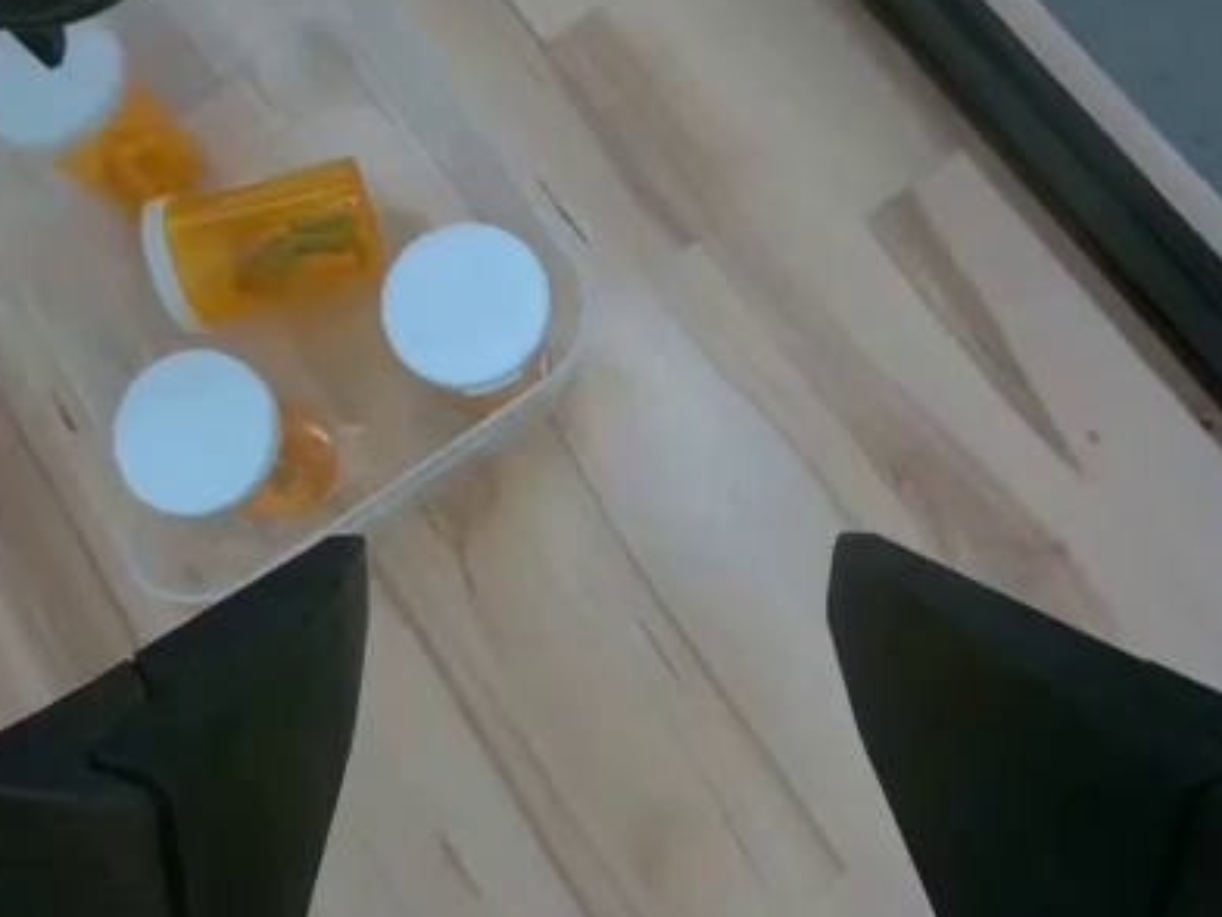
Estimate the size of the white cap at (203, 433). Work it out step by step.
True size ≈ 4.6 cm
Edges: (113, 433), (279, 433)
Size in the image = 279 - 113 = 166 px
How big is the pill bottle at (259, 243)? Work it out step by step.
True size ≈ 7.0 cm
Edges: (149, 272), (373, 215)
Size in the image = √((373 - 149)² + (272 - 215)²) = 231 px
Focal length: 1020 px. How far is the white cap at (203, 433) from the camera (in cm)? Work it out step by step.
Distance = focal length × true size / size in the image = 1020 × 4.6 / 166 = 28.3 cm
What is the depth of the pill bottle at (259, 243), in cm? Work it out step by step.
Distance = focal length × true size / size in the image = 1020 × 7.0 / 231 = 30.9 cm
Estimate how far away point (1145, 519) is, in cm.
30.4
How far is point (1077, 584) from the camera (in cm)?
30.3
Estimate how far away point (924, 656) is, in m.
0.085
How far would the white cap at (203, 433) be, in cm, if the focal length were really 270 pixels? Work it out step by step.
Distance = focal length × true size / size in the image = 270 × 4.6 / 166 = 7.5 cm
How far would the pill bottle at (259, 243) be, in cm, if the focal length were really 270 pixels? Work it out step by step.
Distance = focal length × true size / size in the image = 270 × 7.0 / 231 = 8.2 cm
